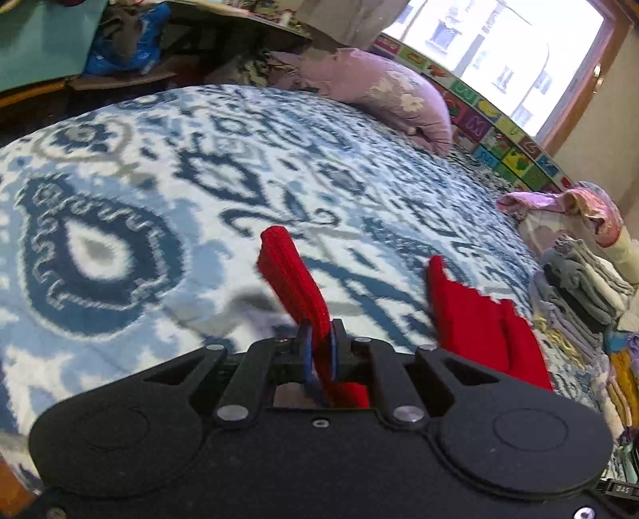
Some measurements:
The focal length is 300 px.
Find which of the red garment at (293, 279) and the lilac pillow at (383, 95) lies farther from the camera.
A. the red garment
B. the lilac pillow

B

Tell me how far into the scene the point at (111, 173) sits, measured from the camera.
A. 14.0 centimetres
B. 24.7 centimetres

B

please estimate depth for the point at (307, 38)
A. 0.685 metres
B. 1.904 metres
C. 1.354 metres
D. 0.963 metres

C

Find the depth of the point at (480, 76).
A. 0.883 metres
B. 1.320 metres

B

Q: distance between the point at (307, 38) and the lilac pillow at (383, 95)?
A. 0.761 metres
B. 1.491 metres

A

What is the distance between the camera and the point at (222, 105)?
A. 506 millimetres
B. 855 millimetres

A

